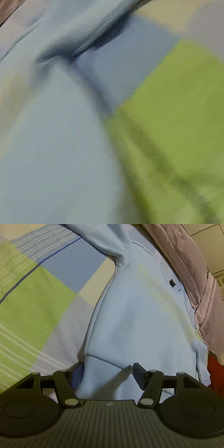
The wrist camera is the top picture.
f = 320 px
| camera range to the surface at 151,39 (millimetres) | 246 |
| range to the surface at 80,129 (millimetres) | 253 |
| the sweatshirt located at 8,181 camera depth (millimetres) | 317 |
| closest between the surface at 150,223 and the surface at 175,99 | surface at 150,223 |
